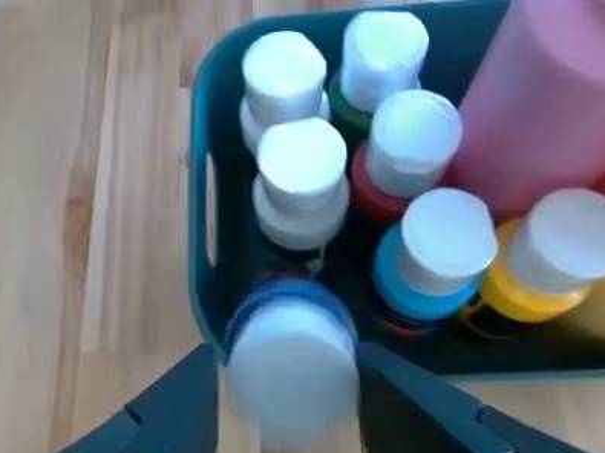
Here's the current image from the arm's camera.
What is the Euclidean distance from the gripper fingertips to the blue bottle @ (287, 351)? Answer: I estimate 0.5in.
